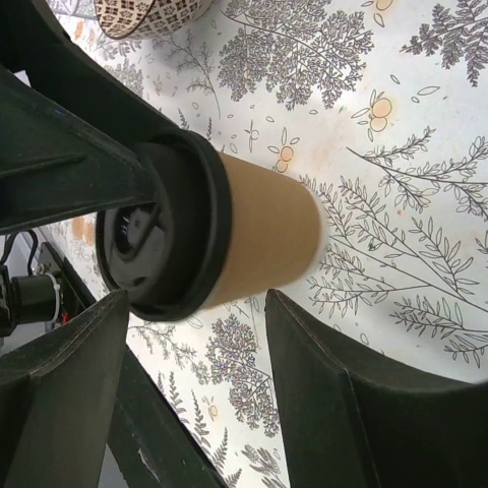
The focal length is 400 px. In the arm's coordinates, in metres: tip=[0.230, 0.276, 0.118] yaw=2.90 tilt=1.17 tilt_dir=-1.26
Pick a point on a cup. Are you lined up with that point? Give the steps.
Cup: pixel (160, 20)
Where the gripper would land if it went straight down: (348, 288)
Error right in the image ≈ -0.103 m
Error up in the image ≈ 0.175 m
Image right, in the arm's axes = (cos(yaw), sin(yaw)) = (cos(2.90), sin(2.90)) = (-0.971, 0.239)
Image up, in the arm's axes = (-sin(yaw), cos(yaw)) = (-0.239, -0.971)
Move = error right · image right + error up · image up = -0.103 · (-0.971, 0.239) + 0.175 · (-0.239, -0.971) = (0.058, -0.195) m
Target = tip + move = (0.230, 0.276) + (0.058, -0.195) = (0.288, 0.081) m
Distance to move = √(0.058² + (-0.195)²) = 0.203 m
Lined up (within 0.02 m)? 0.203 ≥ 0.02, so no
